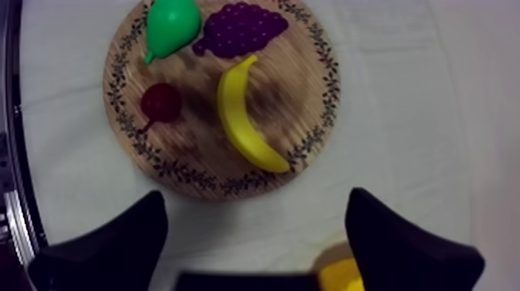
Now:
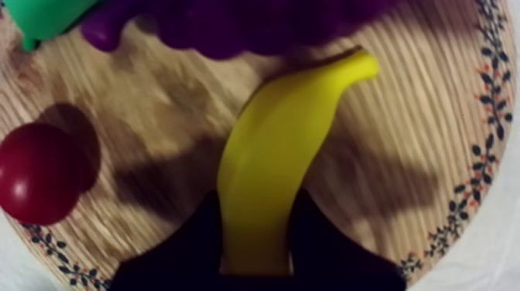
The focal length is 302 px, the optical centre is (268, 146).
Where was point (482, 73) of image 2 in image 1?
[318, 52]
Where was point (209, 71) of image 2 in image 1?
[222, 67]
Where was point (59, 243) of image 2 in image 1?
[154, 151]
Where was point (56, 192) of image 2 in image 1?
[176, 102]
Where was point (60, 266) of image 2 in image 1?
[152, 166]
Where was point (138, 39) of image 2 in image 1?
[196, 59]
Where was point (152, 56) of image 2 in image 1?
[202, 64]
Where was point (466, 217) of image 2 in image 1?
[334, 107]
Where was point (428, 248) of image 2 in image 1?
[322, 124]
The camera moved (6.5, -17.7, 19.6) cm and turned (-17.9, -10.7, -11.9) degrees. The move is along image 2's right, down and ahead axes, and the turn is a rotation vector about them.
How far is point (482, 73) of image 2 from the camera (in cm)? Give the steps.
Match in image 1: (318, 52)
Lens distortion: too large to triangulate
Estimated depth ≈ 11.5 cm
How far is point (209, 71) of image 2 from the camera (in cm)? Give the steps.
Match in image 1: (222, 67)
Lens distortion: small
Corrected for the turn = (222, 67) rotated by (17.9, 10.7, 11.9) degrees = (307, -49)
Disparity in y = -49 - 71 = -120 px
Pixels from centre = -49 - 146 = -195 px
Depth = (focal length * move down - pixels from centre * move ahead) / disparity = (302 * (-17.7) - (-195) * 19.6) / (-120) = (-5345.4 - (-3822)) / (-120) = -1523.4 / (-120) = 12.7 cm
